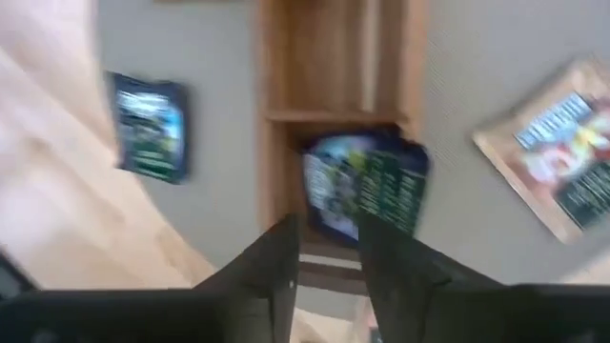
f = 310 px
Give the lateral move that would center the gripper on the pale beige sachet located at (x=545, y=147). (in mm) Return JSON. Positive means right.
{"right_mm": 117}
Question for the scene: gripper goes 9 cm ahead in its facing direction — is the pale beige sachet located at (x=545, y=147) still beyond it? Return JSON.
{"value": false}
